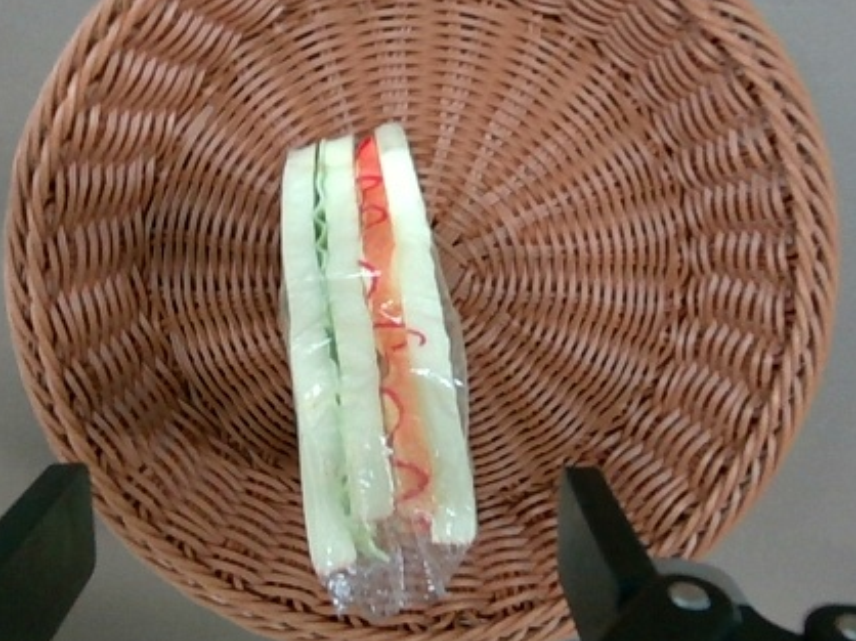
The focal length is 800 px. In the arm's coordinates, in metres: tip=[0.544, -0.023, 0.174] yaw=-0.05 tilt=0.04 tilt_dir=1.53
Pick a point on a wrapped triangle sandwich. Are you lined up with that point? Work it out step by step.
Wrapped triangle sandwich: at (375, 367)
Going straight down, the gripper lands at: (349, 364)
Gap right in the picture ≈ 0.008 m
Gap up in the picture ≈ -0.001 m
Picture right, in the arm's axes = (cos(yaw), sin(yaw)) = (cos(-0.05), sin(-0.05)) = (0.999, -0.050)
Picture up, in the arm's axes = (-sin(yaw), cos(yaw)) = (0.050, 0.999)
Move = gap right * picture right + gap up * picture up = 0.008 * (0.999, -0.050) + (-0.001) * (0.050, 0.999) = (0.008, -0.001) m
Goal = tip + move = (0.544, -0.023) + (0.008, -0.001) = (0.552, -0.024) m
Length of the move = sqrt(0.008^2 + (-0.001)^2) = 0.008 m
Lined up (within 0.02 m)? 0.008 < 0.02, so yes
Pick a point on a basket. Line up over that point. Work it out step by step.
Basket: at (652, 152)
Going straight down, the gripper lands at: (349, 364)
Gap right in the picture ≈ 0.117 m
Gap up in the picture ≈ 0.060 m
Picture right, in the arm's axes = (cos(yaw), sin(yaw)) = (cos(-0.05), sin(-0.05)) = (0.999, -0.050)
Picture up, in the arm's axes = (-sin(yaw), cos(yaw)) = (0.050, 0.999)
Move = gap right * picture right + gap up * picture up = 0.117 * (0.999, -0.050) + 0.060 * (0.050, 0.999) = (0.120, 0.054) m
Goal = tip + move = (0.544, -0.023) + (0.120, 0.054) = (0.664, 0.031) m
Length of the move = sqrt(0.120^2 + 0.054^2) = 0.132 m
Already lined up (within 0.02 m)? 0.132 >= 0.02, so no
